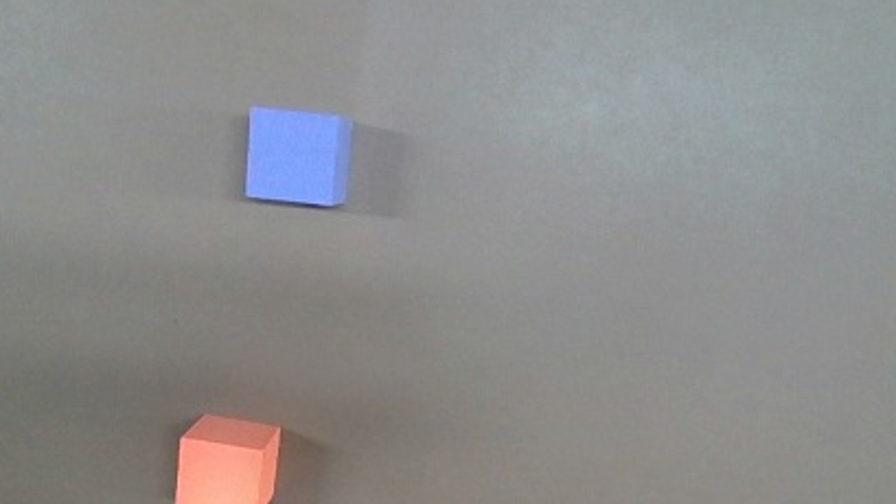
Looking at the picture, what's the actual width of the sky-blue block at (301, 150) in mm?
67 millimetres
Quick check: how far is the orange block at (228, 456) from the sky-blue block at (301, 150) in mm?
228 millimetres
